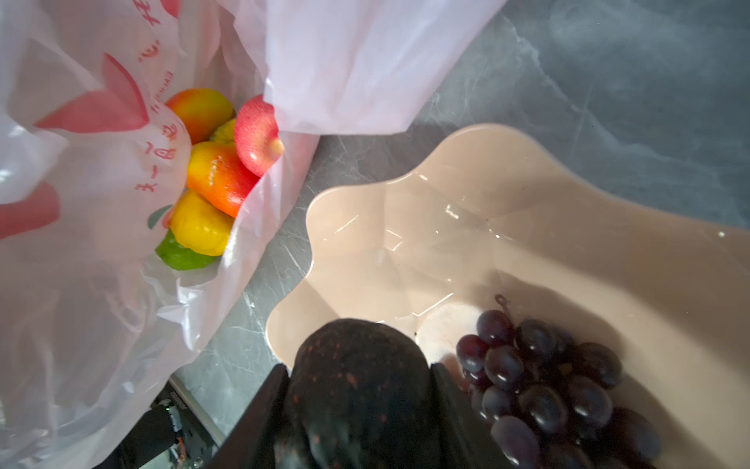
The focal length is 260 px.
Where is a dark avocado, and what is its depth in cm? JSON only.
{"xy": [356, 377], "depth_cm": 7.1}
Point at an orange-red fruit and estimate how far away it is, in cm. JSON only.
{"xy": [219, 174], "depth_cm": 21.6}
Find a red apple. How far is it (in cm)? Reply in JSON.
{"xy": [256, 134], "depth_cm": 19.2}
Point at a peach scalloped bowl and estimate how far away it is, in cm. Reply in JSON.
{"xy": [527, 194], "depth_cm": 11.8}
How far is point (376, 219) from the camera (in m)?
0.165
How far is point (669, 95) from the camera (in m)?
0.127
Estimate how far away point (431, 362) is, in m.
0.191
